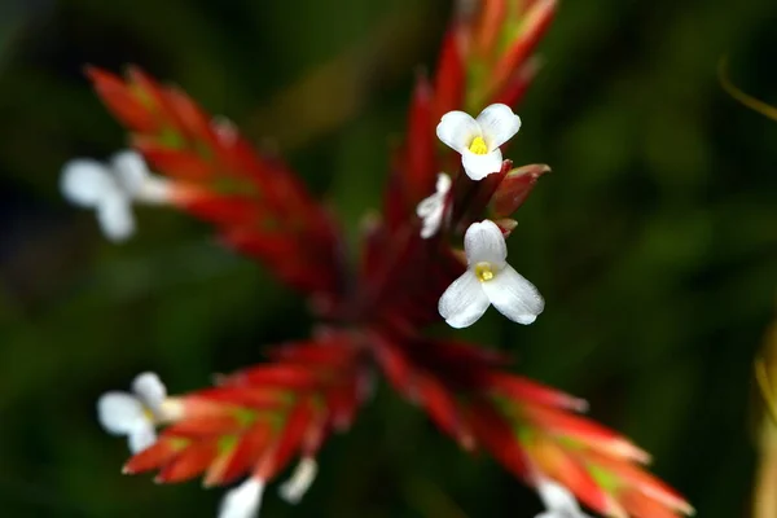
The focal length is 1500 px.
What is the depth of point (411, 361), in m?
0.250
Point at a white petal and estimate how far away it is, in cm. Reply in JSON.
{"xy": [514, 295], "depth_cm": 19.7}
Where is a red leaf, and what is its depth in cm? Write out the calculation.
Position in the image: (584, 431)
Opposite edges: (522, 408), (649, 457)
Apparent span = √((649 - 522)² + (457 - 408)²) = 136 px
Real span ≈ 2.2 cm
Distance from the camera = focal length × real span / apparent span = 1500 × 2.2 / 136 = 24.3 cm
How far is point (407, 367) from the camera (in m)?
0.248
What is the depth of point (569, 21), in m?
0.335
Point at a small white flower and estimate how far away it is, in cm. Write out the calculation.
Position in the image: (113, 189)
Opposite edges: (61, 181), (168, 198)
Apparent span = √((168 - 61)² + (198 - 181)²) = 108 px
Real span ≈ 1.9 cm
Distance from the camera = focal length × real span / apparent span = 1500 × 1.9 / 108 = 26.4 cm
